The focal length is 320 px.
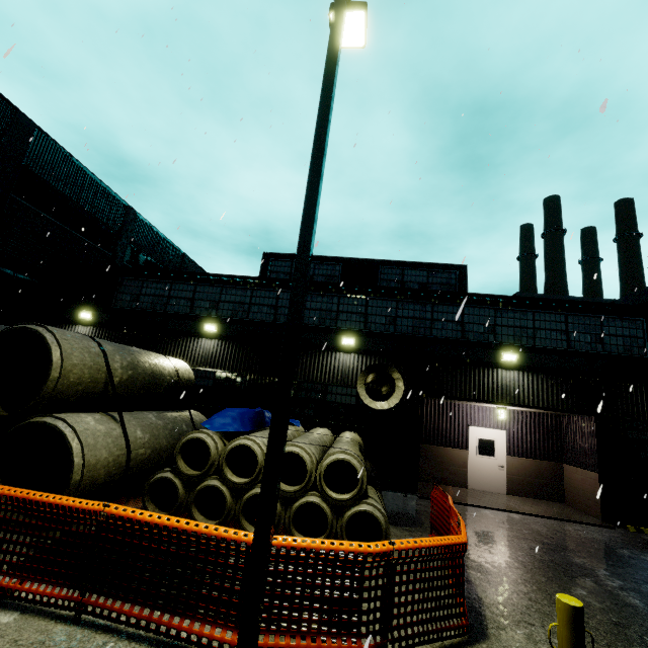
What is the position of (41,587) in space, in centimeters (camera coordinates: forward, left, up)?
(434, 379, -353)

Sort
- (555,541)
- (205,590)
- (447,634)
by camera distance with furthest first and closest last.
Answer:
(555,541) → (205,590) → (447,634)

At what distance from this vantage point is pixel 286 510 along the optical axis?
6926 mm

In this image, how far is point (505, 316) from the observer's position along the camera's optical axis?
12984 millimetres

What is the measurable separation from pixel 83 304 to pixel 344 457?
14684 millimetres

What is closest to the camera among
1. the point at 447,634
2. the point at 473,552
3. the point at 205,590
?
the point at 447,634

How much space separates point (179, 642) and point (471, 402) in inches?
434

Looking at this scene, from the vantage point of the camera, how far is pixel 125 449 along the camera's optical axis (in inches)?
280

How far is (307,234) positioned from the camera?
416 centimetres

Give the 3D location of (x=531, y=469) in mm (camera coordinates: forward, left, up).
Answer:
(13219, -8448, -5928)

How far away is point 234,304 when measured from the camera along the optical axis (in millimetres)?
14383

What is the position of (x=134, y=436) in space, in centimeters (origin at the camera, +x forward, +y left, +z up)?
(753, 441, -262)

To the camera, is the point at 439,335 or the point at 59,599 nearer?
the point at 59,599

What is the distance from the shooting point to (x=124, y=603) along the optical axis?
378 cm

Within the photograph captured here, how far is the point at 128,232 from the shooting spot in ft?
79.2

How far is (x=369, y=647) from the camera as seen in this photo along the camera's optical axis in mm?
3646

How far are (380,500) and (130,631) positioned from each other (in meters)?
4.60

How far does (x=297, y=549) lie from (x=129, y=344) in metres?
13.5

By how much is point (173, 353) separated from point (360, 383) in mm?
9680

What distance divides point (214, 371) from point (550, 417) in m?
14.3

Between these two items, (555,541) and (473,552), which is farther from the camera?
(555,541)

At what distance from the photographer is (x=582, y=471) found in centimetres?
1199

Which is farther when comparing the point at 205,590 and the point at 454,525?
the point at 454,525
